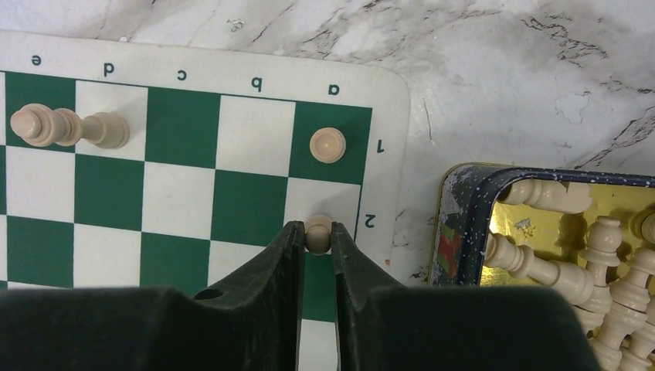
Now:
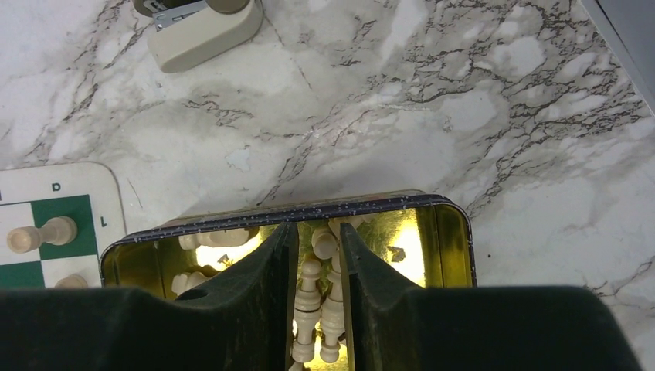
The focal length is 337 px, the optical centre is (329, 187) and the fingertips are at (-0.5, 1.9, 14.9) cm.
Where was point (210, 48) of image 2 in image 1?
out of view
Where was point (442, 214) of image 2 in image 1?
out of view
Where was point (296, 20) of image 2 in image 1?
out of view
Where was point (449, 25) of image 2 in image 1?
out of view
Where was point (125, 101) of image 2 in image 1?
[450, 1]
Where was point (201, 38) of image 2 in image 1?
out of view
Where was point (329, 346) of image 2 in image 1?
[640, 356]
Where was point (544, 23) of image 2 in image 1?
out of view
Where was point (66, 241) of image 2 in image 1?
[331, 160]
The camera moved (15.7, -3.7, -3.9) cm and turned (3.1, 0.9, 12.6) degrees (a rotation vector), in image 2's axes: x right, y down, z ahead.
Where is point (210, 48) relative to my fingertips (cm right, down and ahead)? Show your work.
In image 1: out of view, so can't triangulate
Estimated depth ≈ 18.3 cm
Right of the camera = (x - centre x) × depth / focal length = (210 - 329) × 18.3 / 337 = -6.5 cm
Down from the camera = (y - centre y) × depth / focal length = (48 - 187) × 18.3 / 337 = -7.5 cm
Offset = (right, down, depth) - fingertips = (-6.5, -7.5, 18.3) - (-0.5, 1.9, 14.9) = (-6.0, -9.4, 3.4) cm
Is that point where the fingertips would close? no
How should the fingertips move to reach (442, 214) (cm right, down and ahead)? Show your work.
In image 1: out of view, so can't triangulate
Estimated depth ≈ 18.5 cm
Right of the camera = (x - centre x) × depth / focal length = (442 - 329) × 18.5 / 337 = 6.2 cm
Down from the camera = (y - centre y) × depth / focal length = (214 - 187) × 18.5 / 337 = 1.5 cm
Offset = (right, down, depth) - fingertips = (6.2, 1.5, 18.5) - (-0.5, 1.9, 14.9) = (6.7, -0.4, 3.6) cm
Is that point where the fingertips would close? no
